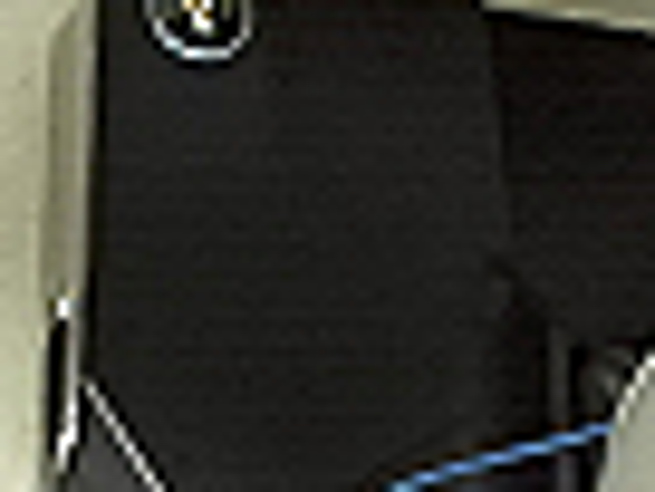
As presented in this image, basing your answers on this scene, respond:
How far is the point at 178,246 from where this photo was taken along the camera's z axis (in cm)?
44.8

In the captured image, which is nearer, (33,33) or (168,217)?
(168,217)

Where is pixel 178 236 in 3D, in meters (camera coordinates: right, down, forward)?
(-0.072, -0.005, 0.449)

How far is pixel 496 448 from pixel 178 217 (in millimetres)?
197

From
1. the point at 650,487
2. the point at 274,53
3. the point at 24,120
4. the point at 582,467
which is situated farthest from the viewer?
the point at 24,120

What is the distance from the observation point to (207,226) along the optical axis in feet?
1.49

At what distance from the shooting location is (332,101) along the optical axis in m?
0.49

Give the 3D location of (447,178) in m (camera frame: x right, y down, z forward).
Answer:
(0.068, -0.038, 0.485)

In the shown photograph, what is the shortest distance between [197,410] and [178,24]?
19.9 cm

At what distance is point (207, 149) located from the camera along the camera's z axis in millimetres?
466

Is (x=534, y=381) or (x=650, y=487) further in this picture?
(x=534, y=381)

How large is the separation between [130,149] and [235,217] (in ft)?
0.20

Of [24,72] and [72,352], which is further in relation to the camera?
[24,72]

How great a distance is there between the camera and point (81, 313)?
1.407 feet

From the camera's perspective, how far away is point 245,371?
0.43 meters

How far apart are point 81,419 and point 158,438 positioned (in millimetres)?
36

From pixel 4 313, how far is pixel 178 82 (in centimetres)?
32.2

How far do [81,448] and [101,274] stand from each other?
81 millimetres

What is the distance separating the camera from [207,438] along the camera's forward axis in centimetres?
41.7

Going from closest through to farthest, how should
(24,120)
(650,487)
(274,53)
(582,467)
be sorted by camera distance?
(650,487) → (582,467) → (274,53) → (24,120)

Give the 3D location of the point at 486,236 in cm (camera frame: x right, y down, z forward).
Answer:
(8.8, -0.5, 47.6)

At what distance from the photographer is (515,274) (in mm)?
467

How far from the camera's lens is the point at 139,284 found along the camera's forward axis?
438mm
